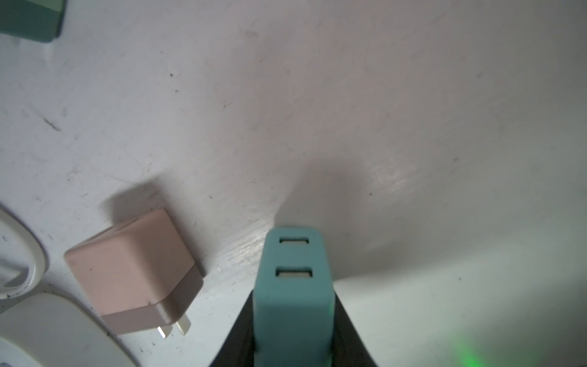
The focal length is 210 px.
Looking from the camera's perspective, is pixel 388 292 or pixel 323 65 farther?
pixel 388 292

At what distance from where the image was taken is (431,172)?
3.25 inches

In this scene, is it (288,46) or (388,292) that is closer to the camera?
(288,46)

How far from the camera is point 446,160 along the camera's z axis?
80 mm

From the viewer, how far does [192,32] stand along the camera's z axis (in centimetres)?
7.7

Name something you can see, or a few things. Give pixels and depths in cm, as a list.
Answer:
- teal plug [293,253]: 8.0 cm

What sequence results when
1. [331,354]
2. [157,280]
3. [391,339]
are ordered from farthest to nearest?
[391,339]
[157,280]
[331,354]

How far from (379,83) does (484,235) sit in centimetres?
7.6

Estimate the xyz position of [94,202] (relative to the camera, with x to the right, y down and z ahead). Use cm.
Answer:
(-10.3, 1.1, 10.7)

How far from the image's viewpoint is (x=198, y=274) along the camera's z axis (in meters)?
0.110

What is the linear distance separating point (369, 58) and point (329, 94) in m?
0.017

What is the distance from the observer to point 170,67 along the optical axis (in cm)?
8.1

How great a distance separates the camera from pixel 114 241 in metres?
0.084

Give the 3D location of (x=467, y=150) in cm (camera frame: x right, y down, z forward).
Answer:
(6.7, -1.0, 7.8)

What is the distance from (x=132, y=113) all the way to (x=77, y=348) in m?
0.137

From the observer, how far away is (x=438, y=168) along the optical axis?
8.2 cm

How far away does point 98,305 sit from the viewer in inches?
3.74

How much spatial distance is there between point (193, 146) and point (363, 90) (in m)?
0.073
